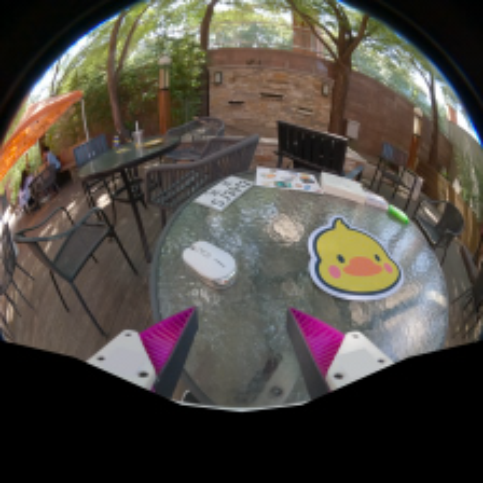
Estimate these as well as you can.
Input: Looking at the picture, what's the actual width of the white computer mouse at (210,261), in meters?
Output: Something like 0.054 m.
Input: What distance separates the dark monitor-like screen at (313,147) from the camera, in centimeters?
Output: 95.4 cm or so.
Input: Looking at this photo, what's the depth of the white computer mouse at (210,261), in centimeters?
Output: It's 28.8 cm away.
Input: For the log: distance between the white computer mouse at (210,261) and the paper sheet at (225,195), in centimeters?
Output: 24.4 cm or so.
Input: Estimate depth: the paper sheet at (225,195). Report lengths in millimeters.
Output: It's about 479 mm away.
